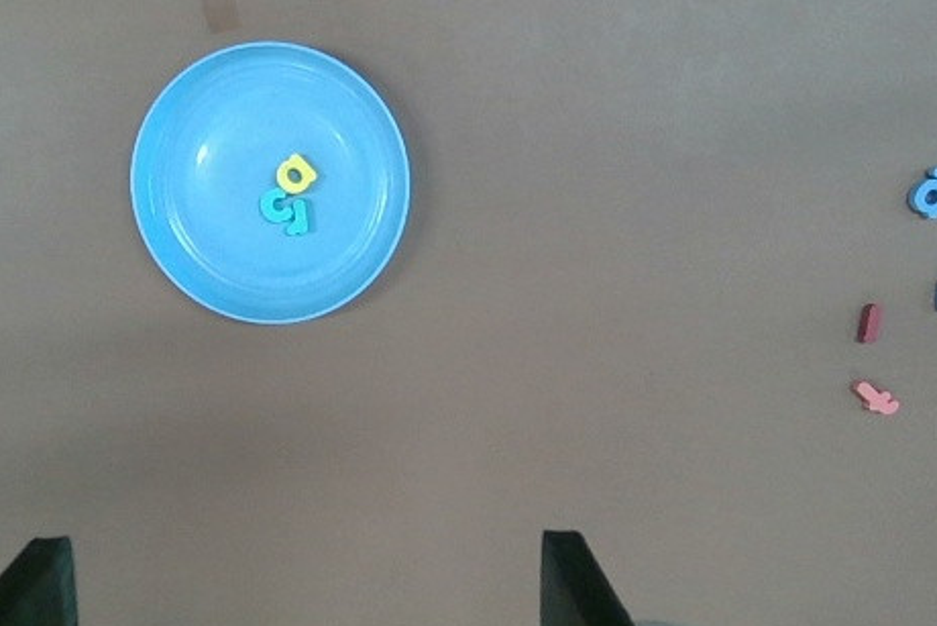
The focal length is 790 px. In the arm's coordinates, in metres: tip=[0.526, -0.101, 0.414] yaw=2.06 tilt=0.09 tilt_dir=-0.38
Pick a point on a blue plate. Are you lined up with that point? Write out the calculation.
Blue plate: at (249, 107)
Spot straight below the gripper: (386, 260)
Offset right in the image ≈ -0.097 m
Offset up in the image ≈ 0.108 m
Image right, in the arm's axes = (cos(yaw), sin(yaw)) = (cos(2.06), sin(2.06)) = (-0.470, 0.883)
Image up, in the arm's axes = (-sin(yaw), cos(yaw)) = (-0.883, -0.470)
Move = offset right × image right + offset up × image up = -0.097 × (-0.470, 0.883) + 0.108 × (-0.883, -0.470) = (-0.050, -0.136) m
New position = tip + move = (0.526, -0.101) + (-0.050, -0.136) = (0.476, -0.237) m
Length of the move = √((-0.050)² + (-0.136)²) = 0.145 m
Lined up (within 0.02 m)? 0.145 ≥ 0.02, so no
